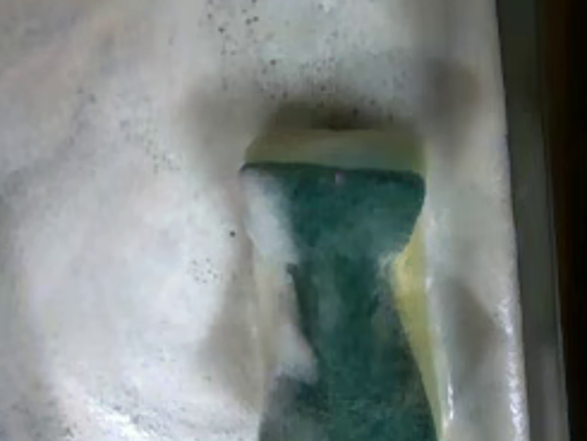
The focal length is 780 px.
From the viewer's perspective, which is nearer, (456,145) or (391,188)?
(391,188)

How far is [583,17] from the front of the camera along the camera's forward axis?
0.695 feet

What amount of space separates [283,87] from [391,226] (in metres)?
0.055

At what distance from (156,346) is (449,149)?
0.112 meters

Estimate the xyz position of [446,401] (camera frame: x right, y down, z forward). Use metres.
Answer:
(0.050, 0.059, 0.247)

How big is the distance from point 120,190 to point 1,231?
0.040 metres

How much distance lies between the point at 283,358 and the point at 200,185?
0.192 ft

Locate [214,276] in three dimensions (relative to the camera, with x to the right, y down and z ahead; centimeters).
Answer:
(-2.3, 1.8, 25.2)

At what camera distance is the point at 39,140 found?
0.824 ft

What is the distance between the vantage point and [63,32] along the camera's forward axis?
9.51 inches

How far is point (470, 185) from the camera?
22.9 cm

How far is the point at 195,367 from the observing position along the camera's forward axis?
0.260 meters

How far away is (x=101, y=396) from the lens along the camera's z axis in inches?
10.57

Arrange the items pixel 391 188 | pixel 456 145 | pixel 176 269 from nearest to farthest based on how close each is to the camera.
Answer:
1. pixel 391 188
2. pixel 456 145
3. pixel 176 269

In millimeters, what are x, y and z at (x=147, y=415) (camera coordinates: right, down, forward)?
(-46, 64, 267)

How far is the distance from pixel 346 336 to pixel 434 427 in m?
0.040

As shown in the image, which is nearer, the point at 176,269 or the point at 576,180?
the point at 576,180

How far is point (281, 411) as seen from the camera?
230 millimetres

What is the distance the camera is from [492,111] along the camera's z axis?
22.2cm

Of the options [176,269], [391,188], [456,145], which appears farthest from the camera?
[176,269]

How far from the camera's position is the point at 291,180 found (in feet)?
0.684

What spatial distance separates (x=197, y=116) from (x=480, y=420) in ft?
0.427
